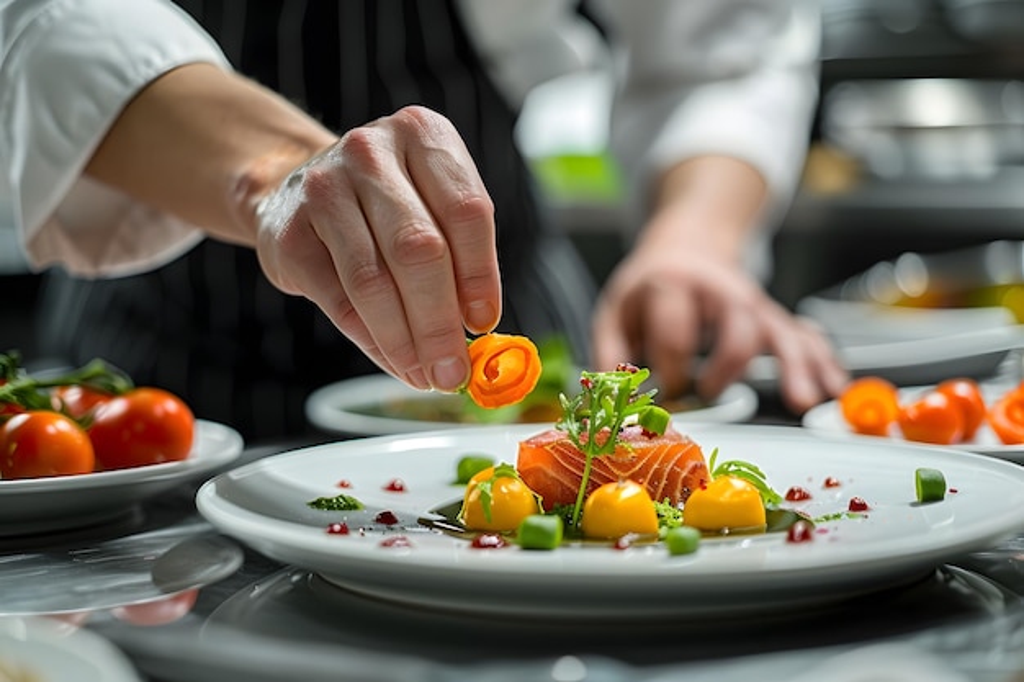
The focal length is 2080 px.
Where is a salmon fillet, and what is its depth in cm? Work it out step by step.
Pixel: (627, 462)
Endpoints: (516, 466), (705, 465)
Span in the image = √((705 − 516)² + (466 − 465)²) = 189 px
Actual span ≈ 6.7 cm
Depth = focal length × actual span ÷ span in the image = 2080 × 6.7 ÷ 189 = 73.7 cm
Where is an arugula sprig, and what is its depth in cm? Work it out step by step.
Pixel: (607, 416)
Endpoints: (571, 525), (638, 368)
Span in the image = √((638 − 571)² + (525 − 368)²) = 171 px
Actual span ≈ 6.0 cm
Depth = focal length × actual span ÷ span in the image = 2080 × 6.0 ÷ 171 = 73.0 cm
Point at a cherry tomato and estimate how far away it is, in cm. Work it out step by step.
Pixel: (141, 429)
Endpoints: (92, 439), (193, 419)
Span in the image = √((193 − 92)² + (439 − 419)²) = 103 px
Actual span ≈ 3.9 cm
Depth = focal length × actual span ÷ span in the image = 2080 × 3.9 ÷ 103 = 78.8 cm
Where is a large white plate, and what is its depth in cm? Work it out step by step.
Pixel: (385, 388)
Endpoints: (306, 408), (754, 408)
Span in the image = 754 − 306 = 448 px
Actual span ≈ 21.8 cm
Depth = focal length × actual span ÷ span in the image = 2080 × 21.8 ÷ 448 = 101.2 cm
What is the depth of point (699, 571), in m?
0.58
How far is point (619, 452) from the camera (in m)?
0.72
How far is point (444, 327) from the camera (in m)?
0.70
